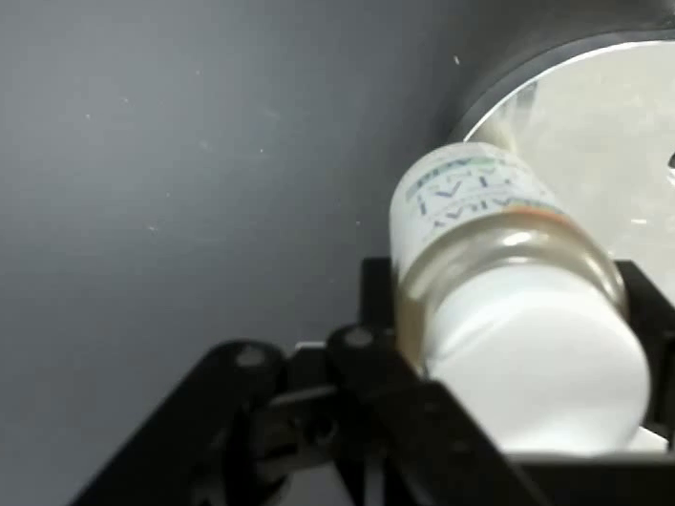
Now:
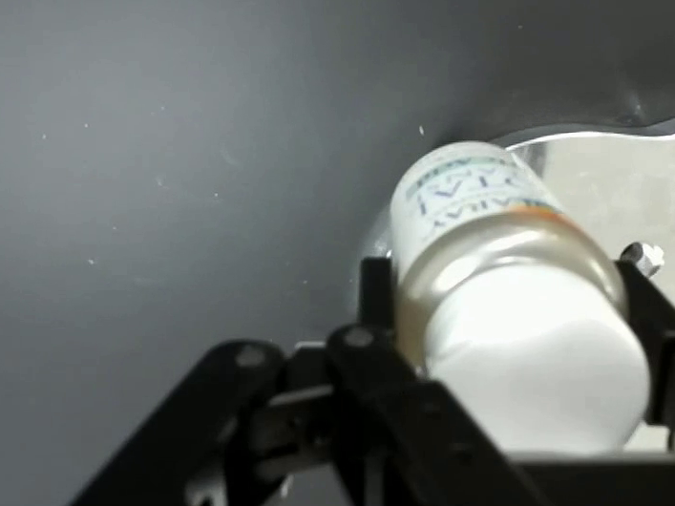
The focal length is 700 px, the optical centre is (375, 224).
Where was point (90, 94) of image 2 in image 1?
[123, 68]
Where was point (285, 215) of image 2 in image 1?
[331, 161]
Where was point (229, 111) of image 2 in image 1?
[262, 66]
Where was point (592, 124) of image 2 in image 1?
[630, 31]
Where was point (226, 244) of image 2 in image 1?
[277, 197]
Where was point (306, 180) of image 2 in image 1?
[347, 125]
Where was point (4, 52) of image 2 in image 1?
[33, 37]
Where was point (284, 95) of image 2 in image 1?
[314, 44]
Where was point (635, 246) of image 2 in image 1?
out of view
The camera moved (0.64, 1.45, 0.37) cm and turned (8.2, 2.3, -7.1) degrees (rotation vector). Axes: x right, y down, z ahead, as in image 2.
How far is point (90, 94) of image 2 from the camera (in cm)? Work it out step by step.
Match in image 1: (123, 68)
Lens distortion: small
Without the rotation = (123, 68) rotated by (-8.2, -2.3, 7.1) degrees = (112, 138)
Shift in y = 138 − 94 = 44 px
Pixels from centre = 138 − 224 = -86 px
Depth = (focal length × move down − pixels from centre × move ahead) / shift = (700 × 1.45 − (-86) × 0.37) / 44 = (1015 − (-31.82)) / 44 = 1046.82 / 44 = 23.8 cm
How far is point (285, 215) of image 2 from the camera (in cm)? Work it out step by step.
Match in image 1: (331, 161)
Lens distortion: small
Without the rotation = (331, 161) rotated by (-8.2, -2.3, 7.1) degrees = (305, 254)
Shift in y = 254 − 215 = 39 px
Pixels from centre = 254 − 224 = 30 px
Depth = (focal length × move down − pixels from centre × move ahead) / shift = (700 × 1.45 − 30 × 0.37) / 39 = (1015 − 11.1) / 39 = 1003.9 / 39 = 25.7 cm
